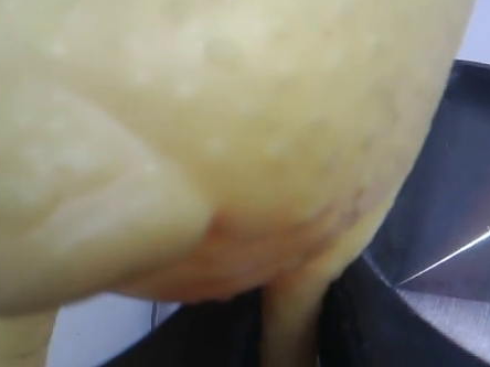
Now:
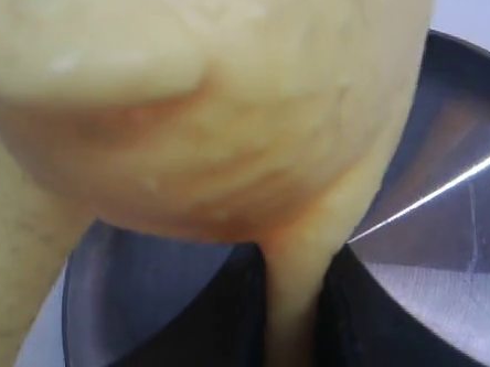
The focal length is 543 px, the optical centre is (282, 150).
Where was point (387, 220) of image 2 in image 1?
[454, 254]
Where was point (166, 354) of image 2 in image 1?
on the gripper
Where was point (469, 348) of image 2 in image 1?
out of view
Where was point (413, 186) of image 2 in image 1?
[482, 221]
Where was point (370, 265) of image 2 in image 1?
[439, 297]
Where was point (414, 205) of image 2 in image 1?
[483, 240]
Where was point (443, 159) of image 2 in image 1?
out of view
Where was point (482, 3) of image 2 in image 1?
out of view
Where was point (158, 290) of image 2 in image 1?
hidden
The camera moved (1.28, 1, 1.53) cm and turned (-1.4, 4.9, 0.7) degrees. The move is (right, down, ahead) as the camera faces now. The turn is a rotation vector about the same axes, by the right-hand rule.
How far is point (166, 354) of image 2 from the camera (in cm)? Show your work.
Same point in image 1: it moves with the camera, so can't triangulate
Estimated depth ~ 7.0 cm
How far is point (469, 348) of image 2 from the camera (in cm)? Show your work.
Same point in image 1: out of view, so can't triangulate
Estimated depth ~ 23.4 cm
